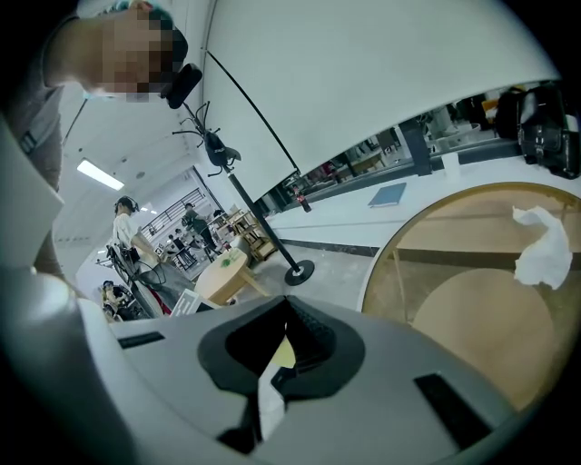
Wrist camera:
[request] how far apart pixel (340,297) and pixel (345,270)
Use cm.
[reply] 22.0 centimeters
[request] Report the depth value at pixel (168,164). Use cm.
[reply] 265.7 centimeters
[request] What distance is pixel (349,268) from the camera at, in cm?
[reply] 88.5 centimeters
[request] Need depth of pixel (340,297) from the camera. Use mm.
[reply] 735 millimeters
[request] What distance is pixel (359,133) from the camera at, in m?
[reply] 0.580 meters
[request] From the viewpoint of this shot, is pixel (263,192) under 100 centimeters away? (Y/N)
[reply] N
